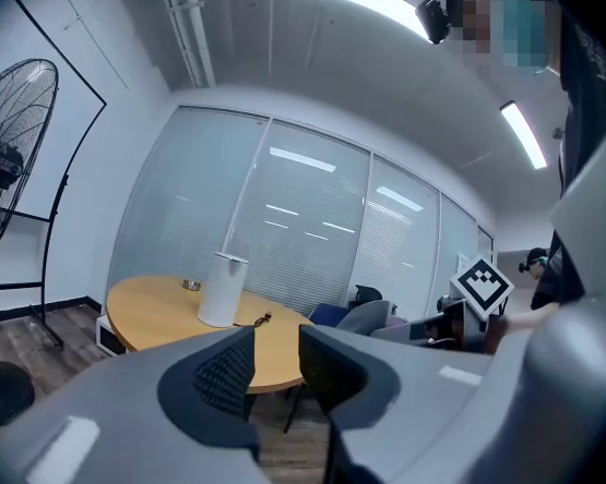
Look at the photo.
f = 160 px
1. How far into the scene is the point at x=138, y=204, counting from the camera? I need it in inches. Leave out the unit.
42.4
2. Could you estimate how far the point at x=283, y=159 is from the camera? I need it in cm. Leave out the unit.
143.5
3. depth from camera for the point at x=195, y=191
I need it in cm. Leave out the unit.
122.4
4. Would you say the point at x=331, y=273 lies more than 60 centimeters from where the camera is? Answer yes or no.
yes
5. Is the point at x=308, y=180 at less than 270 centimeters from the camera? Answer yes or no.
yes
